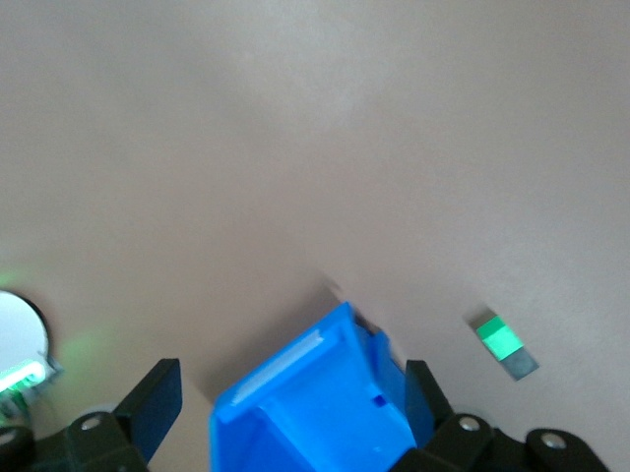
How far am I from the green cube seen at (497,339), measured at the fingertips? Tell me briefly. Around 42.5 cm, I'd say.
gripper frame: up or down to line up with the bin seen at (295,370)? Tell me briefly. It's down.
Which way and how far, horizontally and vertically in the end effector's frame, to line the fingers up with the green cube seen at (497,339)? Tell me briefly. You'd move 24.8 cm right and 9.9 cm down.
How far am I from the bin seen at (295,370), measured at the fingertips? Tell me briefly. Around 33.6 cm, I'd say.
